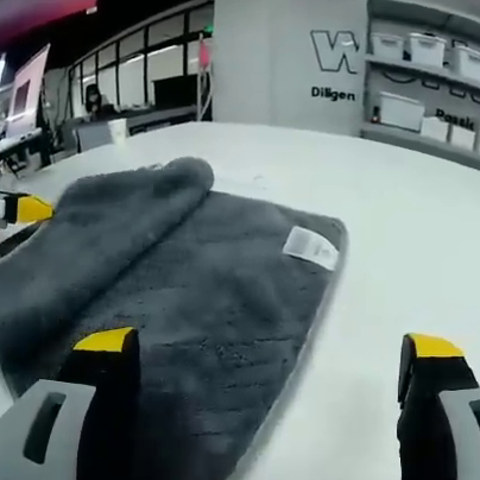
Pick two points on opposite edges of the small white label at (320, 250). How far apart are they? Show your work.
Real span ≈ 5.0 cm
Opposite edges: (288, 238), (338, 257)
Span in the image = √((338 - 288)² + (257 - 238)²) = 53 px
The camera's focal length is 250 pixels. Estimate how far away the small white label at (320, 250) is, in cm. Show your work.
Depth = focal length · real span / span in the image = 250 · 5.0 / 53 = 23.6 cm
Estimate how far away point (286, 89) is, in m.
2.398
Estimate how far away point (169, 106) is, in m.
2.585
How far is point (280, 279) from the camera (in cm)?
19.8
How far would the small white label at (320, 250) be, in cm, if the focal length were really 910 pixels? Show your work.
Depth = focal length · real span / span in the image = 910 · 5.0 / 53 = 85.8 cm
